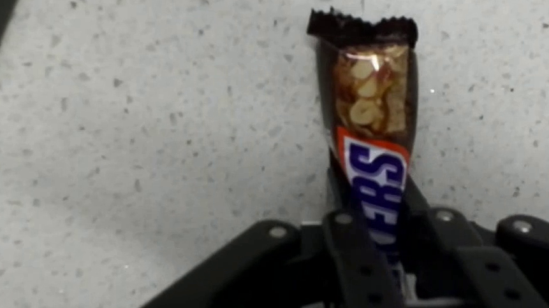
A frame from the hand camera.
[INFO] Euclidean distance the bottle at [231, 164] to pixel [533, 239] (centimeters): bottle not visible
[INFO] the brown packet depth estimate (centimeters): 14
